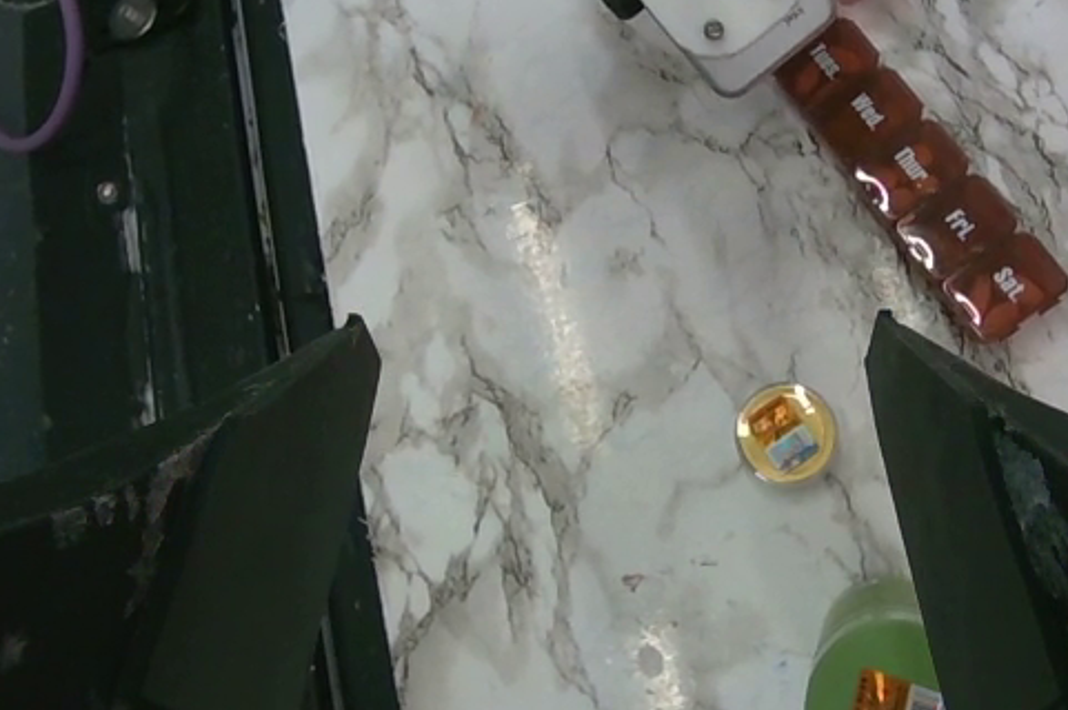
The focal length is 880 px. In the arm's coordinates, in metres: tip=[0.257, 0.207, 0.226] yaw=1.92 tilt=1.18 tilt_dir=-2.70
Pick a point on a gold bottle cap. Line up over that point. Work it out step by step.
Gold bottle cap: pixel (784, 424)
Where the gripper would land: (747, 436)
Gap right in the picture: about 0.015 m
Gap up in the picture: about 0.003 m
Picture right, in the arm's axes = (cos(yaw), sin(yaw)) = (cos(1.92), sin(1.92)) = (-0.342, 0.940)
Picture up, in the arm's axes = (-sin(yaw), cos(yaw)) = (-0.940, -0.342)
Move = gap right * picture right + gap up * picture up = 0.015 * (-0.342, 0.940) + 0.003 * (-0.940, -0.342) = (-0.008, 0.013) m
New position = tip + move = (0.257, 0.207) + (-0.008, 0.013) = (0.249, 0.220) m
Distance to move = sqrt((-0.008)^2 + 0.013^2) = 0.015 m
Lined up before the move (within 0.02 m)? 0.015 < 0.02, so yes
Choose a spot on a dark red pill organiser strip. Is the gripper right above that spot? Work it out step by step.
Dark red pill organiser strip: pixel (946, 218)
Where the gripper would land: (747, 436)
Gap right in the picture: about 0.080 m
Gap up in the picture: about 0.077 m
Picture right, in the arm's axes = (cos(yaw), sin(yaw)) = (cos(1.92), sin(1.92)) = (-0.342, 0.940)
Picture up, in the arm's axes = (-sin(yaw), cos(yaw)) = (-0.940, -0.342)
Move = gap right * picture right + gap up * picture up = 0.080 * (-0.342, 0.940) + 0.077 * (-0.940, -0.342) = (-0.100, 0.049) m
New position = tip + move = (0.257, 0.207) + (-0.100, 0.049) = (0.157, 0.256) m
Distance to move = sqrt((-0.100)^2 + 0.049^2) = 0.111 m
Lined up (within 0.02 m)? 0.111 >= 0.02, so no
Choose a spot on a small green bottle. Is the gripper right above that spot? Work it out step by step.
Small green bottle: pixel (873, 686)
Where the gripper would land: (747, 436)
Gap right in the picture: about 0.040 m
Gap up in the picture: about -0.071 m
Picture right, in the arm's axes = (cos(yaw), sin(yaw)) = (cos(1.92), sin(1.92)) = (-0.342, 0.940)
Picture up, in the arm's axes = (-sin(yaw), cos(yaw)) = (-0.940, -0.342)
Move = gap right * picture right + gap up * picture up = 0.040 * (-0.342, 0.940) + (-0.071) * (-0.940, -0.342) = (0.053, 0.062) m
New position = tip + move = (0.257, 0.207) + (0.053, 0.062) = (0.310, 0.269) m
Distance to move = sqrt(0.053^2 + 0.062^2) = 0.082 m
Lined up (within 0.02 m)? 0.082 >= 0.02, so no
